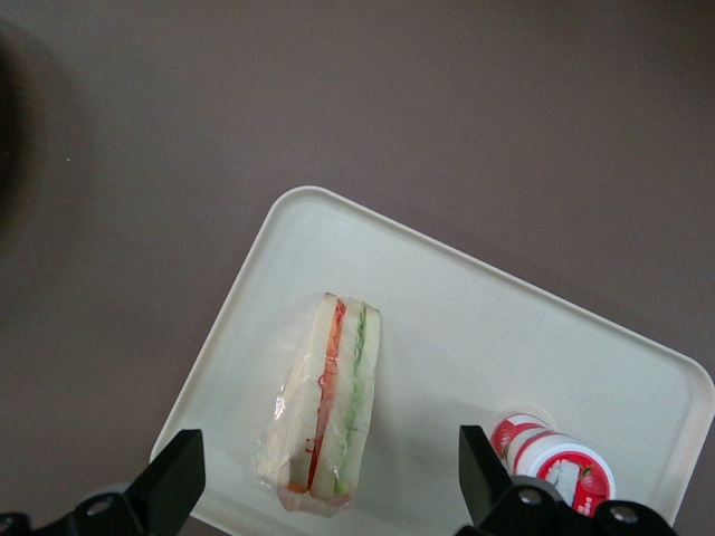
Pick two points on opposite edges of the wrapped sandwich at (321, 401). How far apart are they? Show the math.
Physical size ≈ 13.4 cm
Opposite edges: (299, 510), (343, 298)
Size in pixels = √((343 - 299)² + (510 - 298)²) = 217 px
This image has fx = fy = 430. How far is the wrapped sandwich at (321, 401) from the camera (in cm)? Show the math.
Distance = focal length × physical size / size in pixels = 430 × 13.4 / 217 = 26.6 cm
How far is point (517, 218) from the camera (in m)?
0.35
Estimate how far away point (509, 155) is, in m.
0.35
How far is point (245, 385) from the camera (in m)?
0.33
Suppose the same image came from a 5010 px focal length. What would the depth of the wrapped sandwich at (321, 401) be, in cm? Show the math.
Distance = focal length × physical size / size in pixels = 5010 × 13.4 / 217 = 309.4 cm
